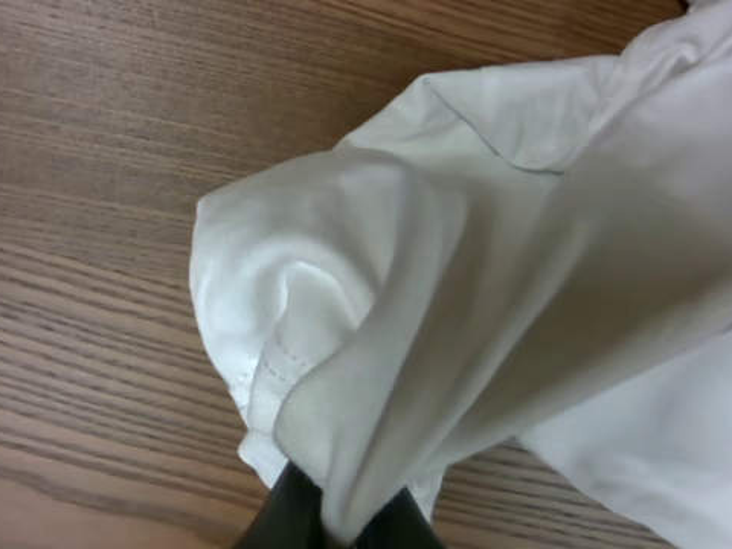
please estimate depth for point (x=421, y=95)
Give it in centimetres.
Answer:
19.2
What's the depth of point (x=351, y=519) in this frame, in centimetres?
Answer:
6.6
Is it point (x=189, y=464) or point (x=299, y=86) that's farther from the camera?
Answer:
point (x=189, y=464)
Guess how far point (x=231, y=478) is from the lens. Give it in centimetres.
Answer:
23.4
Depth estimate for point (x=43, y=439), please. Give it in centimetres.
Answer:
21.7
How far back from the lens is point (x=435, y=131), in centimetres?
Answer:
20.2
